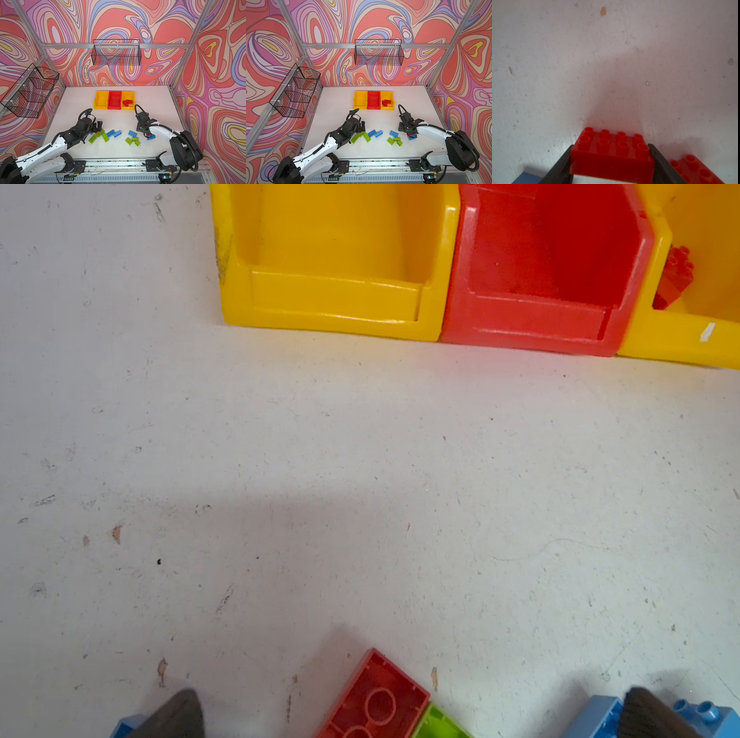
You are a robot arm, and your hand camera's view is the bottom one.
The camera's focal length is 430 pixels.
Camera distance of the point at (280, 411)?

25.1 cm.

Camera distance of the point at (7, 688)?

18.6 cm.

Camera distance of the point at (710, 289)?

31.0 cm.

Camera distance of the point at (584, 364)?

29.8 cm.

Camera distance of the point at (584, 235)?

28.8 cm.

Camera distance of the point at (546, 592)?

23.0 cm.

